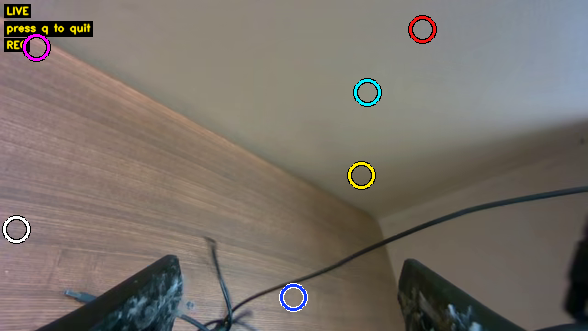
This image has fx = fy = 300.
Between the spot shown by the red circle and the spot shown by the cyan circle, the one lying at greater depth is the spot shown by the cyan circle.
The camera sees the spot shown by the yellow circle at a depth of 85.2 cm.
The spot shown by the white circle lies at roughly 30.7 cm from the camera.
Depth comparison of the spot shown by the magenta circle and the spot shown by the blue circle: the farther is the spot shown by the blue circle.
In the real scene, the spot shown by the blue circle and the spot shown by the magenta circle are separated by 57.7 cm, point to point.
